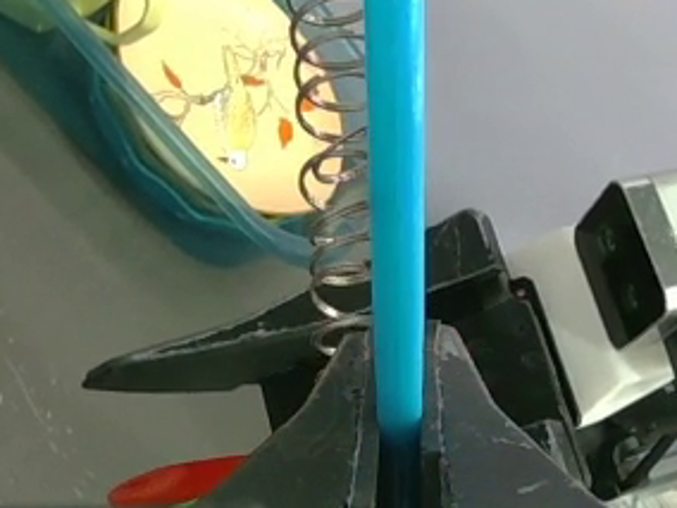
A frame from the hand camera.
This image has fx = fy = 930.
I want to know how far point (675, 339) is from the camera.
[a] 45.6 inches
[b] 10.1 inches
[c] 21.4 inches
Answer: [b]
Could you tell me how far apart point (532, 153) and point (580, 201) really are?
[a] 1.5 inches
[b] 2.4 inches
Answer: [b]
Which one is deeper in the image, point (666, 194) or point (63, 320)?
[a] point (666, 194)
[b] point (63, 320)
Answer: [b]
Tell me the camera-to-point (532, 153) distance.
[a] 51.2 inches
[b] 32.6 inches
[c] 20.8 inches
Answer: [b]
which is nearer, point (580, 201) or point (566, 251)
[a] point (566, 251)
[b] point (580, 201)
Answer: [a]
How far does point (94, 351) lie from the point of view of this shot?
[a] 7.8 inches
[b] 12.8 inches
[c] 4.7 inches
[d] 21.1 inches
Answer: [d]
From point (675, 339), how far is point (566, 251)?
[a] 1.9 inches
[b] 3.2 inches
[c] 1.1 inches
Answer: [a]
